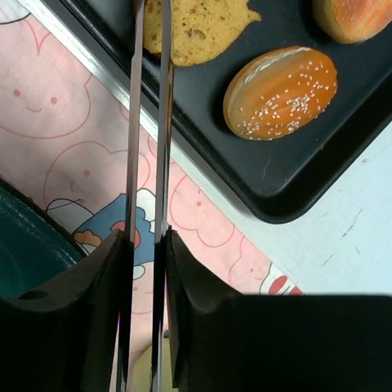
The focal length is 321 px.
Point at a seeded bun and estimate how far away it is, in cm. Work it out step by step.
Location: (281, 82)
Opposite edges: (225, 123), (332, 62)
Size in the image = sqrt((332 - 225)**2 + (123 - 62)**2) = 123 px
Real size ~ 7.7 cm
Distance from the camera = focal length * real size / size in the image = 321 * 7.7 / 123 = 20.1 cm
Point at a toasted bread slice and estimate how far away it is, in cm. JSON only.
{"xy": [199, 28], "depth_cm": 18.5}
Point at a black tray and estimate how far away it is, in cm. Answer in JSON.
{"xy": [289, 184], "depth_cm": 26.8}
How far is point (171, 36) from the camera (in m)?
0.181
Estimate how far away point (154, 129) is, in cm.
21.9
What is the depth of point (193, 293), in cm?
7.6
